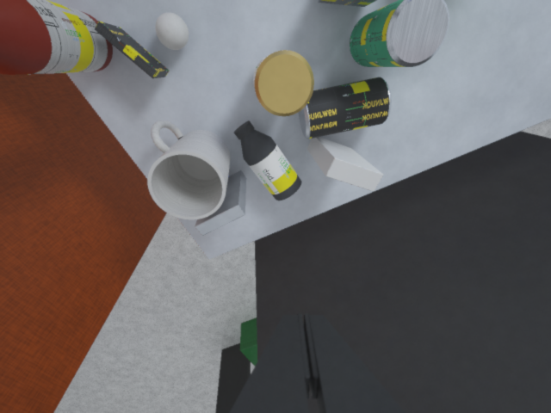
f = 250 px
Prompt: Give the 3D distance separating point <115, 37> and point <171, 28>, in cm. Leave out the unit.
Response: 6.4

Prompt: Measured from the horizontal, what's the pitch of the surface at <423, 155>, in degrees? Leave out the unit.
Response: 0

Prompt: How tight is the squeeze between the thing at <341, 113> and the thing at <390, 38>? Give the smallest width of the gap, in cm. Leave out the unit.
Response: 1.3

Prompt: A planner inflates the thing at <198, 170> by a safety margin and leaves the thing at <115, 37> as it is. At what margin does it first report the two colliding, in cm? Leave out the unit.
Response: 5.0

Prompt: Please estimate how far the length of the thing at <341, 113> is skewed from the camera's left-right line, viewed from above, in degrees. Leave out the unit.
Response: 10

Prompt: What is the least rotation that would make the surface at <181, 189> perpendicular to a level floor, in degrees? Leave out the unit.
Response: 1

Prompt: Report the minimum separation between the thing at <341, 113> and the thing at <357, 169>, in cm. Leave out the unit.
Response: 0.5

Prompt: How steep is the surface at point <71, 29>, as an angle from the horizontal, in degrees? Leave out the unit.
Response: 90

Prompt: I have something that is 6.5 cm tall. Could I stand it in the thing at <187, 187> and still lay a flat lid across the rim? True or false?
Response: true

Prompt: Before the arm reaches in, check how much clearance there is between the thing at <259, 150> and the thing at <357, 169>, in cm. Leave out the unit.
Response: 3.6

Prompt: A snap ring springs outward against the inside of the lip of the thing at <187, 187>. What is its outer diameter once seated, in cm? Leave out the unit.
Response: 8.6

